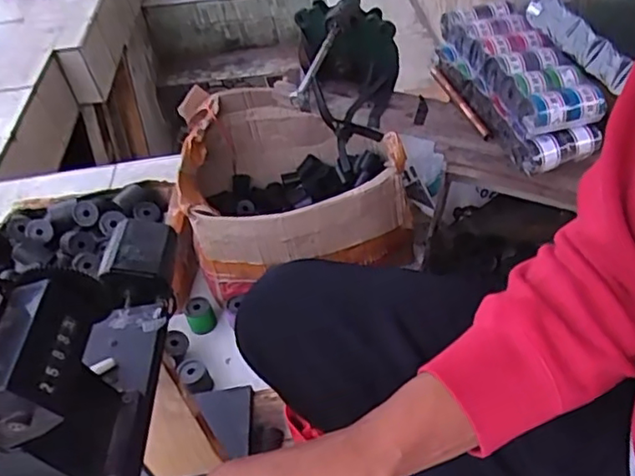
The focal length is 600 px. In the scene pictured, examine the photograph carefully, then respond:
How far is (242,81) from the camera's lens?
255.7 centimetres

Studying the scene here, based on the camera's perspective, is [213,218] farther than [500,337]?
Yes

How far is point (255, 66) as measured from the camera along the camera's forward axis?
2.609 meters

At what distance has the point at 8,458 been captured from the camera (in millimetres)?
398

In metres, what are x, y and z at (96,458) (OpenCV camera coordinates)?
(-0.156, 0.157, 0.445)

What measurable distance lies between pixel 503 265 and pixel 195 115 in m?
0.599

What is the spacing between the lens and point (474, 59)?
0.776 meters

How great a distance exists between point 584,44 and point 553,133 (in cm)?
13.9

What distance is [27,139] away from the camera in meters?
1.575

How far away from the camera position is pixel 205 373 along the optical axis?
0.935m

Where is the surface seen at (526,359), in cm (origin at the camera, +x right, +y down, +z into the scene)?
(14.4, 8.4, 39.5)

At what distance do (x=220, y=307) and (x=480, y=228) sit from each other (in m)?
0.490

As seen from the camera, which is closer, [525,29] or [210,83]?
[525,29]

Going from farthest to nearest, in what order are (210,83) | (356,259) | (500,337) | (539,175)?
(210,83) → (356,259) → (539,175) → (500,337)

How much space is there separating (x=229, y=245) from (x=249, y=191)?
26.3 cm

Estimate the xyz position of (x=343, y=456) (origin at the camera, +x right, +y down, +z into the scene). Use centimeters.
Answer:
(1.6, 13.0, 35.1)

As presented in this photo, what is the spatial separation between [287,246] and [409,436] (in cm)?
57.6

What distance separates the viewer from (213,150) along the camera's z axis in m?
1.092

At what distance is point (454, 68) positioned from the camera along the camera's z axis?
815mm

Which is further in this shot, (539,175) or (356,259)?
(356,259)

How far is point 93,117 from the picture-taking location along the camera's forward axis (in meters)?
1.968

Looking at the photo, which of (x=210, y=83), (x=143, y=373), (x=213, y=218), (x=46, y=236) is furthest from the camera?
(x=210, y=83)

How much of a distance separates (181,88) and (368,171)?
1785 millimetres
